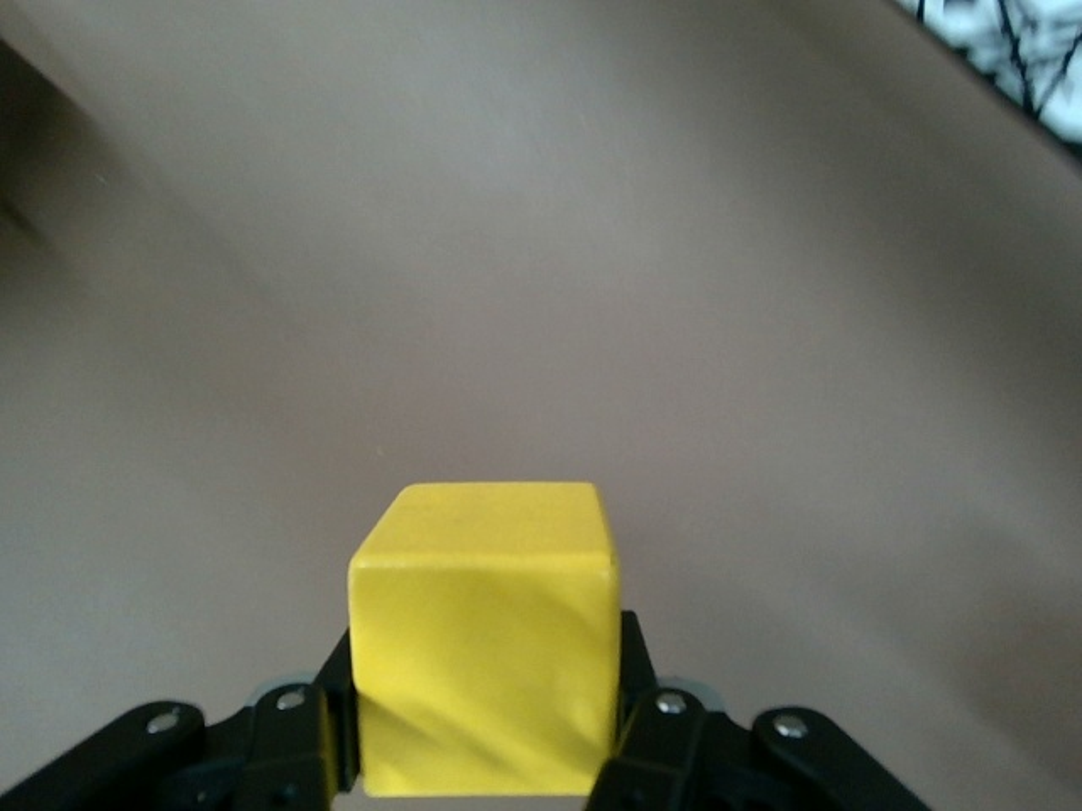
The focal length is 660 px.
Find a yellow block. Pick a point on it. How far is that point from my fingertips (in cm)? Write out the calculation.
Where the fingertips would meet: pixel (502, 646), depth: about 16.4 cm
Yellow block: pixel (486, 583), depth: about 12.4 cm
Forward = object depth - fingertip depth = 12.4 - 16.4 = -4.0 cm
Right of the fingertips: about 0.0 cm
Down from the fingertips: about -2.6 cm
Distance = sqrt(forward^2 + right^2 + down^2) = sqrt((-4.0)^2 + 0.0^2 + (-2.6)^2) = 4.8 cm
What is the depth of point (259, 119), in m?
0.436
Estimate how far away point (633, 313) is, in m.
0.413
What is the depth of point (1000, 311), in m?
0.380
